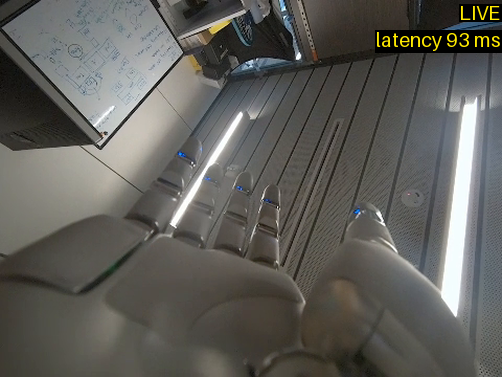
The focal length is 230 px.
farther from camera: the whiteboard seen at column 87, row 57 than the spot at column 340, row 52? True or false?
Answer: False.
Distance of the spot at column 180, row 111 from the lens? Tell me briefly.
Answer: Estimated at 2.64 m.
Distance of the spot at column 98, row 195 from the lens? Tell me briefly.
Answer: It's 2.20 m away.
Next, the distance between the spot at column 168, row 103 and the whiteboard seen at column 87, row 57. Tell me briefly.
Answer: Looks like 0.79 m.
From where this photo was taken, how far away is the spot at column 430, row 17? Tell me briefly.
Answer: The spot at column 430, row 17 sits about 1.69 m away.
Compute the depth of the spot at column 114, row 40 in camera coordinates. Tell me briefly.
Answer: 1.91 m, roughly.
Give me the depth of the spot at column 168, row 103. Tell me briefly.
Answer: It's about 2.53 m away.
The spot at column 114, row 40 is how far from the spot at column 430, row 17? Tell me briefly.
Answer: I get 2.44 m.
